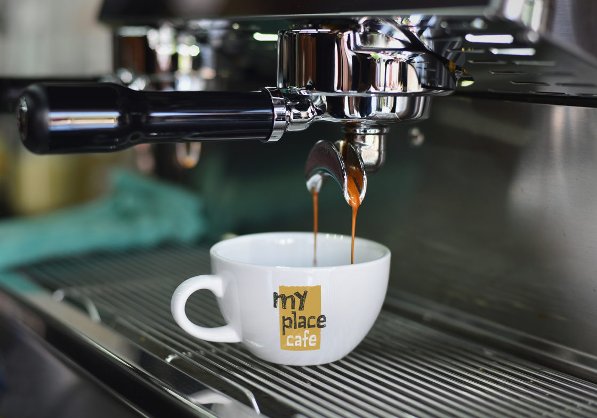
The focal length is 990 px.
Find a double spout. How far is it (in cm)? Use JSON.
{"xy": [347, 160], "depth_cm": 53.4}
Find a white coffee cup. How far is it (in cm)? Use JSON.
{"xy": [291, 294], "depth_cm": 52.2}
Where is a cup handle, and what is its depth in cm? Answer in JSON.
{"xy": [187, 323], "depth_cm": 53.7}
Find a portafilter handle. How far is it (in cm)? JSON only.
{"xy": [137, 117], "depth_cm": 45.3}
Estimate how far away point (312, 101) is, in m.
0.507
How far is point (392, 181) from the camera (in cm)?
67.4
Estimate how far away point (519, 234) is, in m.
0.599
